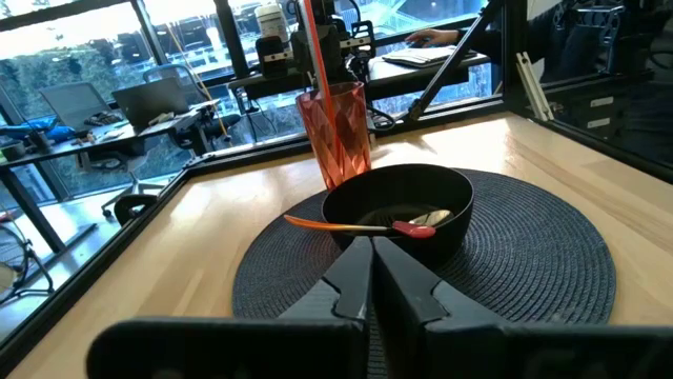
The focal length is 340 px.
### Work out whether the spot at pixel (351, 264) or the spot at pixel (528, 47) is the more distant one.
That's the spot at pixel (528, 47).

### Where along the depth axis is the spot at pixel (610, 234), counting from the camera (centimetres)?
32.5 centimetres.

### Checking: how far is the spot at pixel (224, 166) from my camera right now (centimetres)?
The depth is 76.4 centimetres.

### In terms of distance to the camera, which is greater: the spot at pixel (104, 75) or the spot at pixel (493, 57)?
That's the spot at pixel (104, 75).

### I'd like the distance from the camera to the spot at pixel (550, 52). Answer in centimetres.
79.8 centimetres from the camera.

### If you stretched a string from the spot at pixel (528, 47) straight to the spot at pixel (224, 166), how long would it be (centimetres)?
That's roughly 71.3 centimetres.

